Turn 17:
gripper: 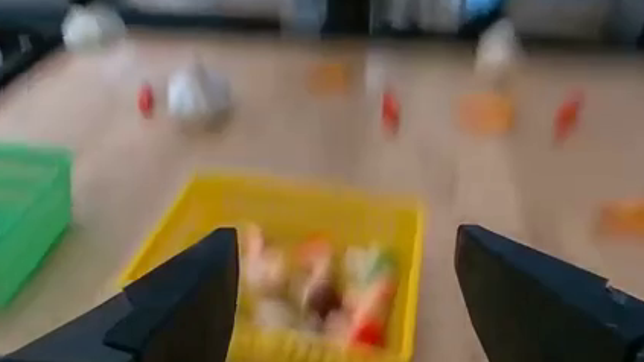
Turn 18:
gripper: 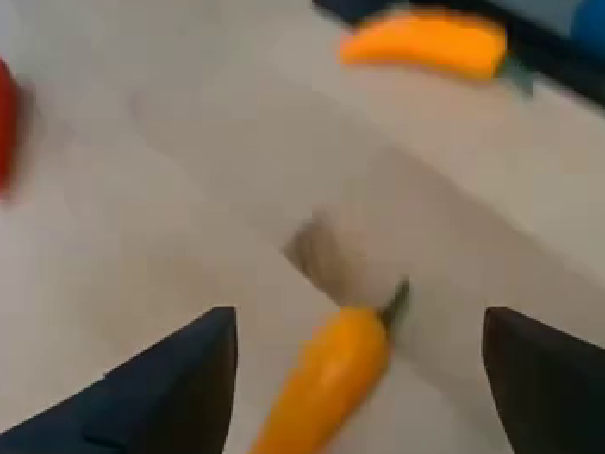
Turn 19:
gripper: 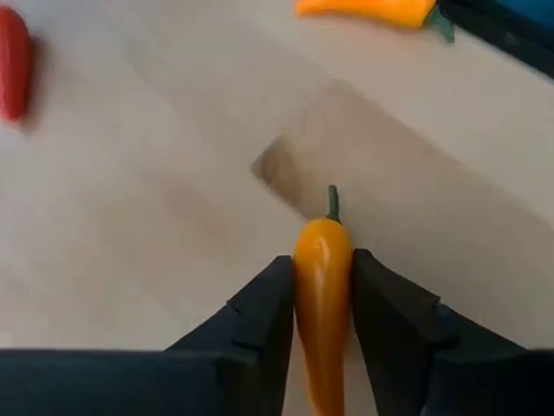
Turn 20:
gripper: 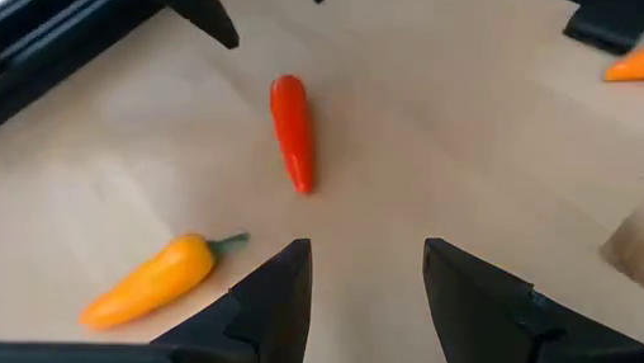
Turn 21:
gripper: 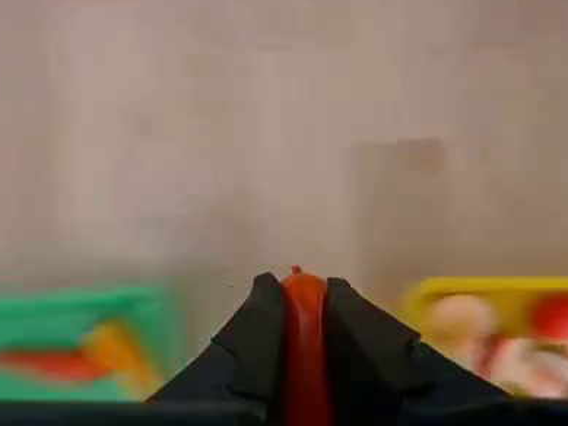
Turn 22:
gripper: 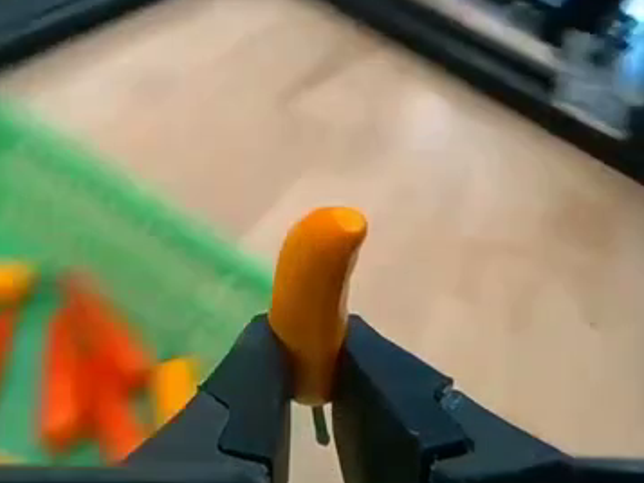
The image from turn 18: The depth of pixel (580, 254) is 13.7 centimetres.
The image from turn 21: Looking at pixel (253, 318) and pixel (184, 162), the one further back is pixel (184, 162).
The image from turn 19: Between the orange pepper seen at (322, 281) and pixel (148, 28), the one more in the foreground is the orange pepper seen at (322, 281).
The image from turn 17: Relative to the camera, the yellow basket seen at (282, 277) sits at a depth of 30.0 centimetres.
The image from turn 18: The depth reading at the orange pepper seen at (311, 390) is 12.2 centimetres.
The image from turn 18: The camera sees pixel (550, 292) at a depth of 13.4 centimetres.
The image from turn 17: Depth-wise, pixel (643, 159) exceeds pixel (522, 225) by 6.6 centimetres.
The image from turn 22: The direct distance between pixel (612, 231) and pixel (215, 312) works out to 31.1 centimetres.
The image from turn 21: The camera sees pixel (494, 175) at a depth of 24.2 centimetres.
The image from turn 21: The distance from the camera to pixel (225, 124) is 23.3 centimetres.
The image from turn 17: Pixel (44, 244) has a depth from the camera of 33.5 centimetres.
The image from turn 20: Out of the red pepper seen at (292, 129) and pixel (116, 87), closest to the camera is the red pepper seen at (292, 129).
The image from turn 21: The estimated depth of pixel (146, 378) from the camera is 21.4 centimetres.
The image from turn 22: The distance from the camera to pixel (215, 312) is 19.8 centimetres.
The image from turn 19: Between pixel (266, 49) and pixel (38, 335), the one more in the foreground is pixel (38, 335).
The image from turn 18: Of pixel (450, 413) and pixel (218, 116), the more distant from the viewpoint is pixel (218, 116).
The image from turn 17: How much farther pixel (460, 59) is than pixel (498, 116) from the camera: 11.1 centimetres.
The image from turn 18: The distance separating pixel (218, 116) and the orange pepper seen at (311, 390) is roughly 9.5 centimetres.
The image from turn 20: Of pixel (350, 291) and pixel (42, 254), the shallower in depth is pixel (350, 291).
